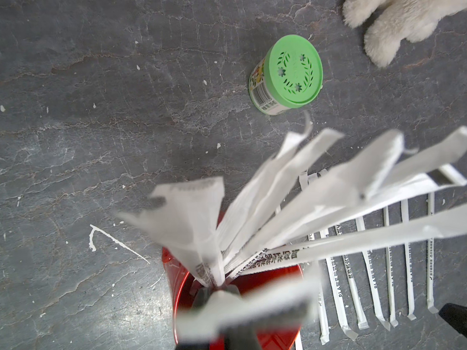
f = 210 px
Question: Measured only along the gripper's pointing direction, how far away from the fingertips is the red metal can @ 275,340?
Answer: 0.025 metres ahead.

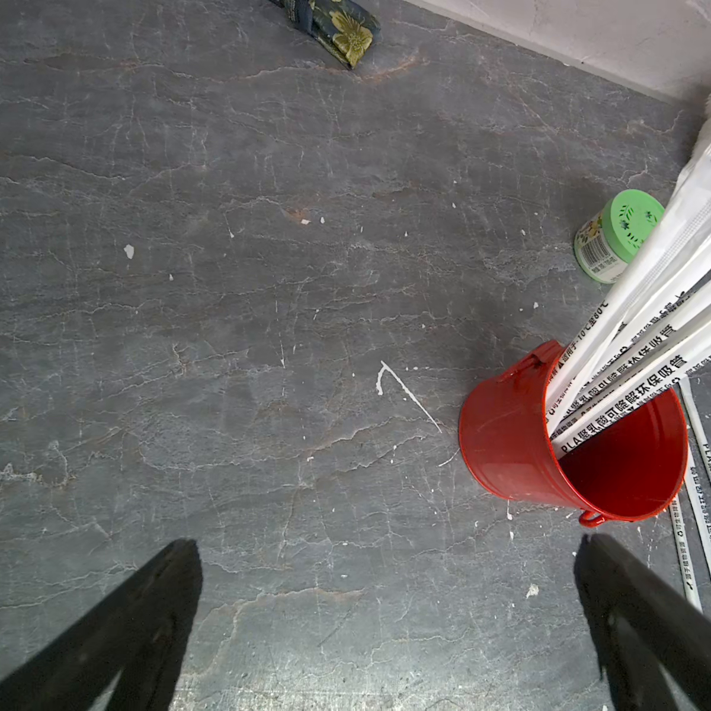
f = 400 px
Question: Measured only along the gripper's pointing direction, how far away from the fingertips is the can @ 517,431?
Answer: 0.124 metres ahead.

